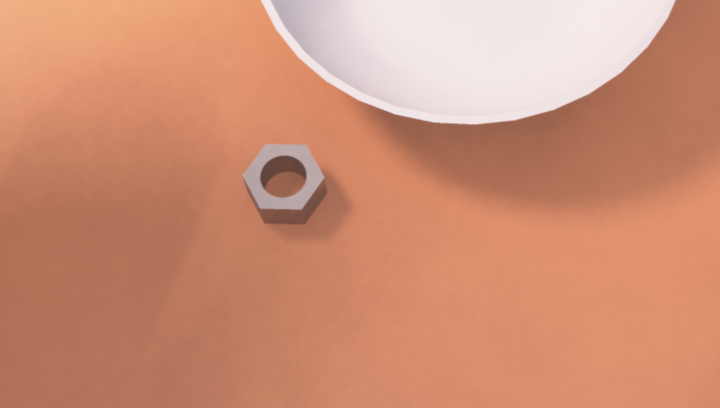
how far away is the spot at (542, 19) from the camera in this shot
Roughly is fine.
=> It's roughly 0.58 meters from the lens.
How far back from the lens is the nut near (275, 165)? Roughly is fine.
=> Depth: 0.56 meters.
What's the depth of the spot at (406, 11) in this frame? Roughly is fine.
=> 0.58 meters or so.
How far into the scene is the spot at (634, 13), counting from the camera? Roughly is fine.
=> 0.56 meters or so.
